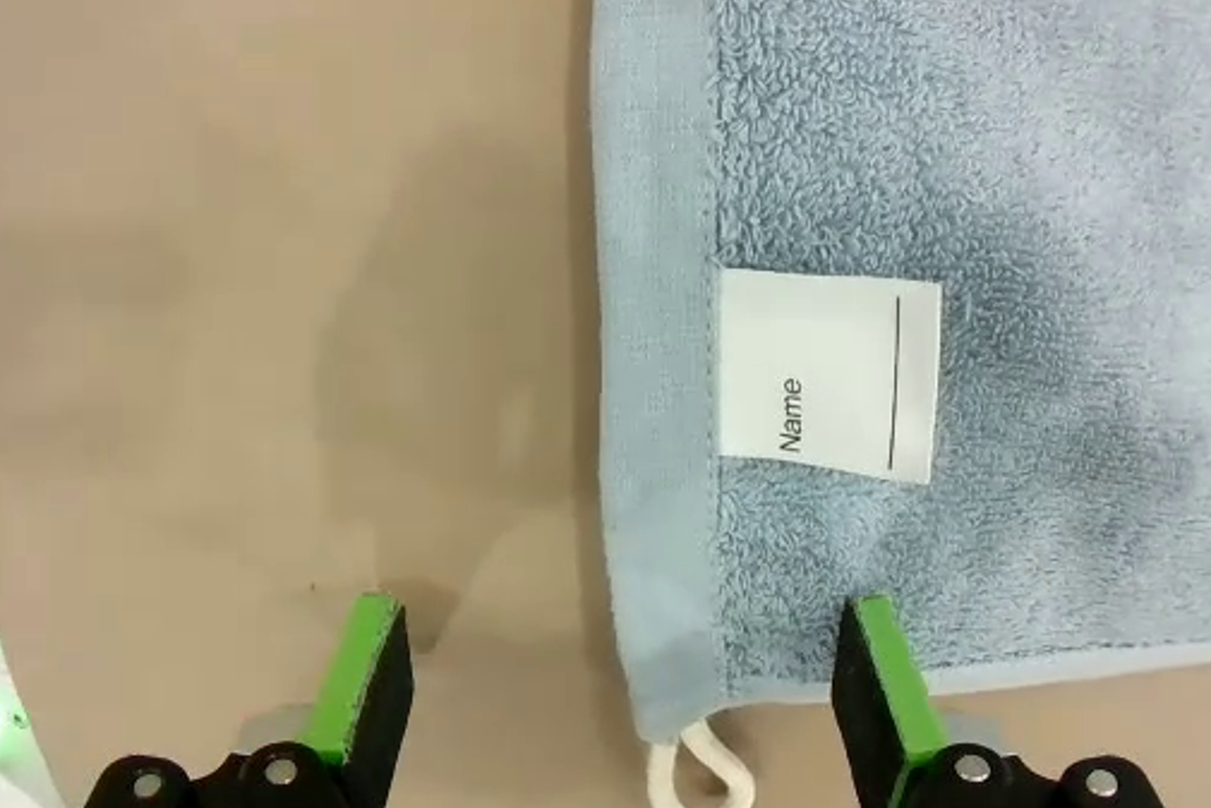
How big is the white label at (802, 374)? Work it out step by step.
Real size ≈ 3.6 cm
Edges: (716, 369), (936, 383)
Size in pixels = √((936 − 716)² + (383 − 369)²) = 220 px
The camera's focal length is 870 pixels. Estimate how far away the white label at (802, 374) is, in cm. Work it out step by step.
Depth = focal length × real size / size in pixels = 870 × 3.6 / 220 = 14.2 cm
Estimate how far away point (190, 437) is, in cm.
13.8
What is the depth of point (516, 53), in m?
0.121
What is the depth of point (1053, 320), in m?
0.133
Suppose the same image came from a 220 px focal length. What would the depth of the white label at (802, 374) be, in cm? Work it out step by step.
Depth = focal length × real size / size in pixels = 220 × 3.6 / 220 = 3.6 cm
